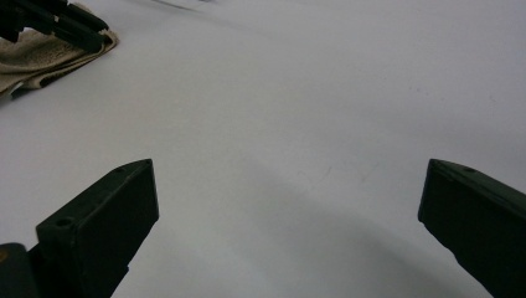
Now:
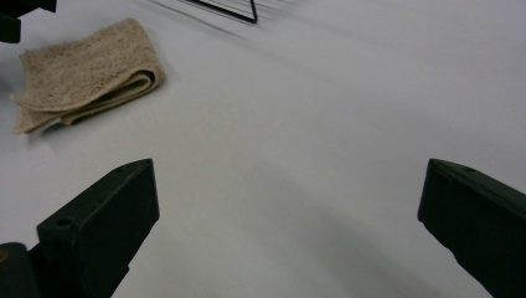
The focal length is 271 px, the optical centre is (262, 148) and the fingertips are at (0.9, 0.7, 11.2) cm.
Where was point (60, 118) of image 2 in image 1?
[23, 82]
